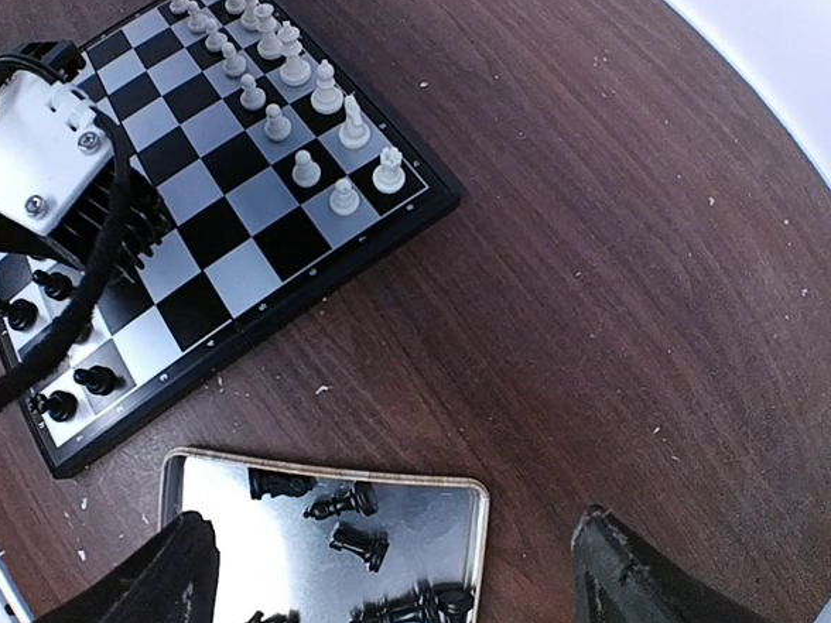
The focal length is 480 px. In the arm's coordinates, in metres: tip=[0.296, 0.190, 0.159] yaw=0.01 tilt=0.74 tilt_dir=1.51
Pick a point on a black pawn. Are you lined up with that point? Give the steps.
Black pawn: at (361, 502)
Going straight down, the gripper lands at: (377, 484)
Offset right in the image ≈ -0.008 m
Offset up in the image ≈ -0.008 m
Image right, in the arm's axes = (cos(yaw), sin(yaw)) = (cos(0.01), sin(0.01)) = (1.000, 0.010)
Image up, in the arm's axes = (-sin(yaw), cos(yaw)) = (-0.010, 1.000)
Move = offset right × image right + offset up × image up = -0.008 × (1.000, 0.010) + (-0.008) × (-0.010, 1.000) = (-0.008, -0.008) m
Target = tip + move = (0.296, 0.190) + (-0.008, -0.008) = (0.288, 0.182) m
Length of the move = √((-0.008)² + (-0.008)²) = 0.011 m
Lined up (within 0.02 m)? 0.011 < 0.02, so yes
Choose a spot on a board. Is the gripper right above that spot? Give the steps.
Board: at (257, 247)
Going straight down, the gripper lands at: (377, 484)
Offset right in the image ≈ -0.062 m
Offset up in the image ≈ 0.121 m
Image right, in the arm's axes = (cos(yaw), sin(yaw)) = (cos(0.01), sin(0.01)) = (1.000, 0.010)
Image up, in the arm's axes = (-sin(yaw), cos(yaw)) = (-0.010, 1.000)
Move = offset right × image right + offset up × image up = -0.062 × (1.000, 0.010) + 0.121 × (-0.010, 1.000) = (-0.063, 0.120) m
Target = tip + move = (0.296, 0.190) + (-0.063, 0.120) = (0.233, 0.310) m
Length of the move = √((-0.063)² + 0.120²) = 0.136 m
Lined up (within 0.02 m)? 0.136 ≥ 0.02, so no
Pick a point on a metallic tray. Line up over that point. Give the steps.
Metallic tray: at (280, 568)
Going straight down, the gripper lands at: (377, 484)
Offset right in the image ≈ -0.051 m
Offset up in the image ≈ -0.048 m
Image right, in the arm's axes = (cos(yaw), sin(yaw)) = (cos(0.01), sin(0.01)) = (1.000, 0.010)
Image up, in the arm's axes = (-sin(yaw), cos(yaw)) = (-0.010, 1.000)
Move = offset right × image right + offset up × image up = -0.051 × (1.000, 0.010) + (-0.048) × (-0.010, 1.000) = (-0.051, -0.049) m
Target = tip + move = (0.296, 0.190) + (-0.051, -0.049) = (0.245, 0.141) m
Length of the move = √((-0.051)² + (-0.049)²) = 0.071 m
Lined up before moving (within 0.02 m)? 0.071 ≥ 0.02, so no
